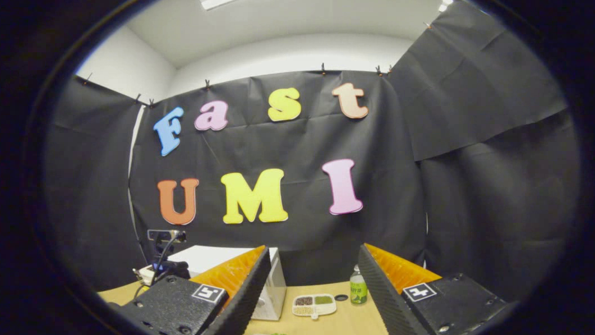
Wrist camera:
Depth order question: does pixel (442, 205) come after pixel (413, 216) going away from the camera?
1) No
2) Yes
-> 1) No
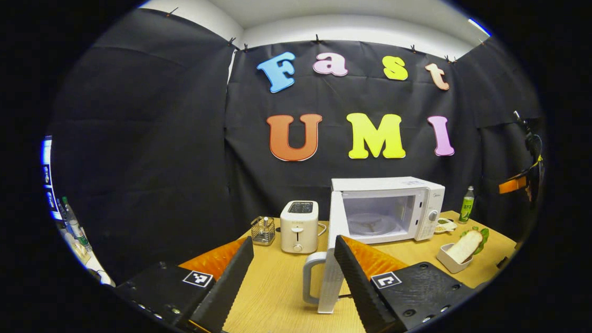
Depth order question: does pixel (241, 103) come after pixel (366, 260) going away from the camera?
1) No
2) Yes
-> 2) Yes
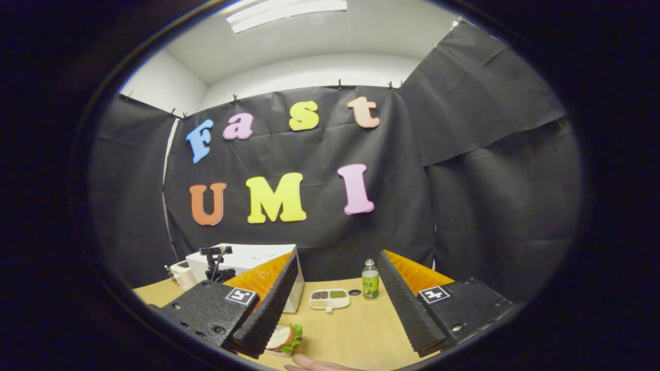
Depth order question: does pixel (314, 111) come after pixel (435, 174) going away from the camera?
1) No
2) Yes
-> 2) Yes
